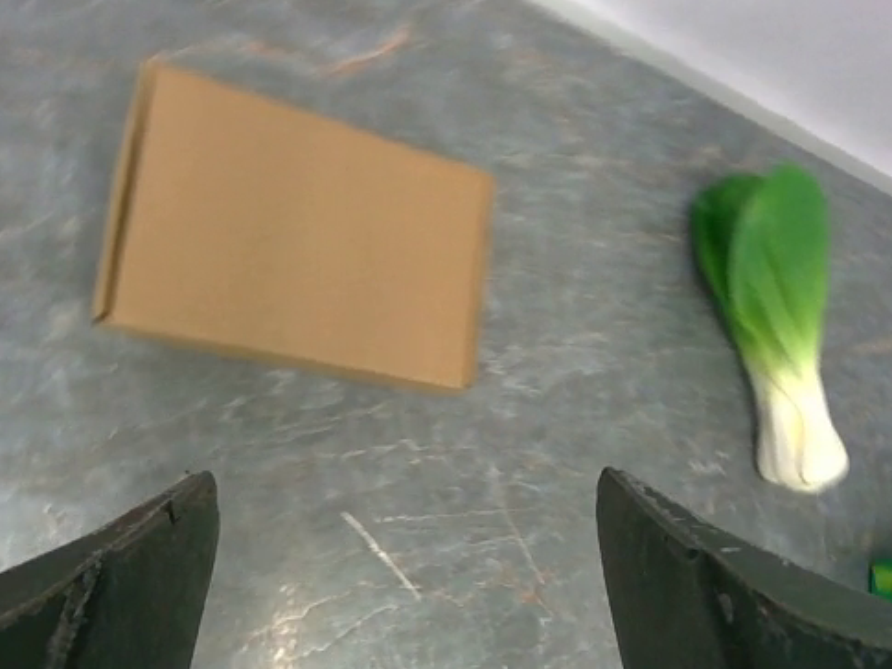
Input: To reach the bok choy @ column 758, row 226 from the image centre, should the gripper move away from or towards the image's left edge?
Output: Away from.
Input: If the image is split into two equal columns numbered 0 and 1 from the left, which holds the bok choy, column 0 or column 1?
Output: Column 1.
